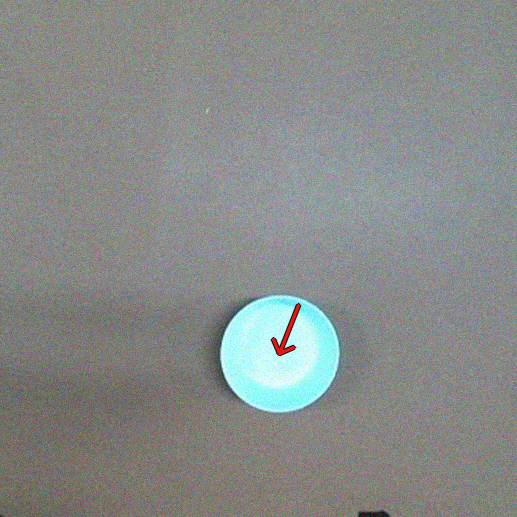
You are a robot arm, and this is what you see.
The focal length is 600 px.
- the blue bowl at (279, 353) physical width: 12.3 cm.
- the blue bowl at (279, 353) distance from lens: 63.2 cm.
